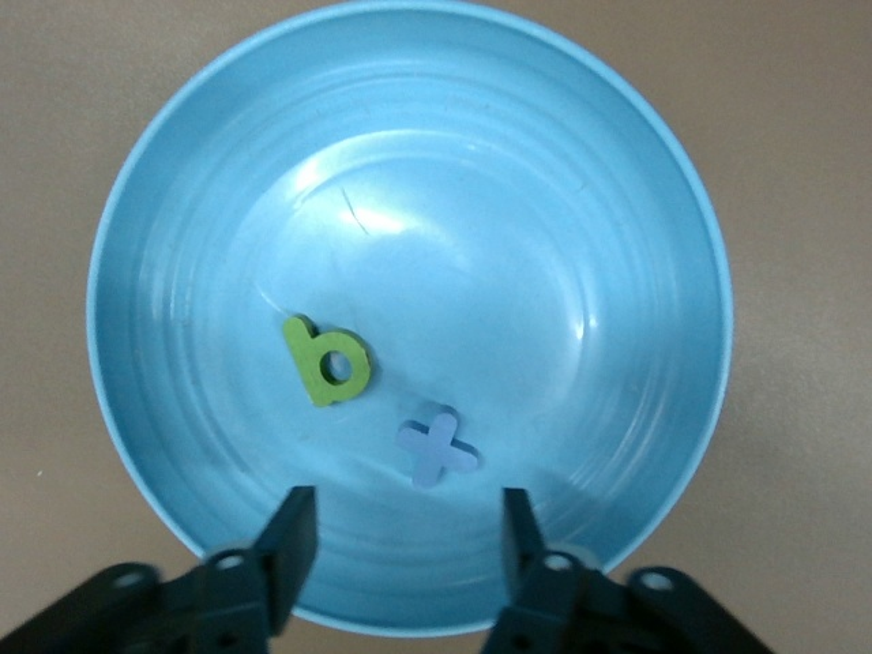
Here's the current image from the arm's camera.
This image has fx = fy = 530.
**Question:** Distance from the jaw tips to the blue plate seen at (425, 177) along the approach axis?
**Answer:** 18 mm

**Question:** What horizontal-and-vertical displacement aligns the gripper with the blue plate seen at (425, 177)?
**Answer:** 6 mm right, 112 mm up

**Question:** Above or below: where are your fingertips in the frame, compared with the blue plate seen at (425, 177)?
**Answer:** below

